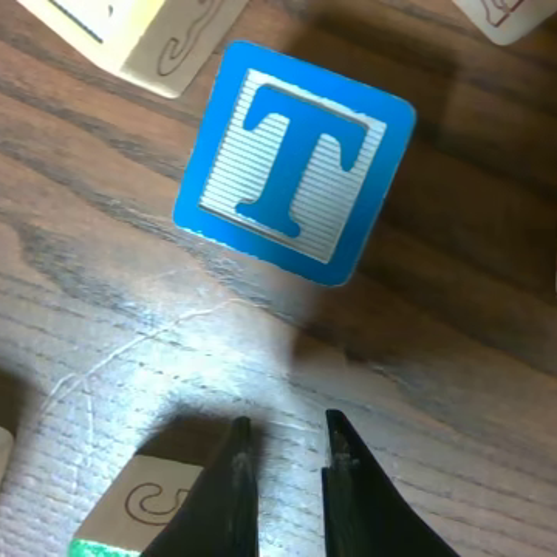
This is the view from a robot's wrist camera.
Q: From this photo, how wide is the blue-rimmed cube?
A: about 3.0 cm
